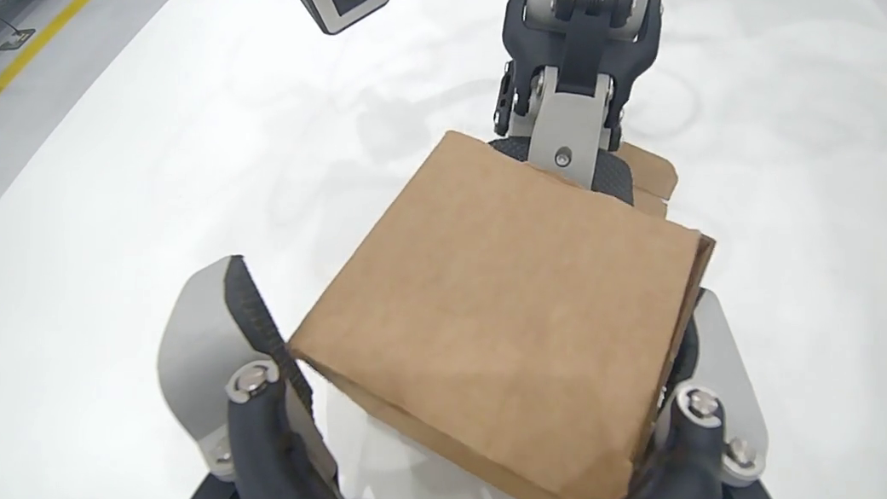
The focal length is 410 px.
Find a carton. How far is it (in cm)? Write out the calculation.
Location: (514, 257)
Edge pixels: (373, 227), (658, 389)
Size in the image = sqrt((658 - 373)^2 + (389 - 227)^2) = 328 px
Actual size ≈ 8.2 cm
Distance = focal length * actual size / size in the image = 410 * 8.2 / 328 = 10.2 cm
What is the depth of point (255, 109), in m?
0.246
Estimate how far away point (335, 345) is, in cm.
9.4
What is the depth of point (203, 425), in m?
0.075
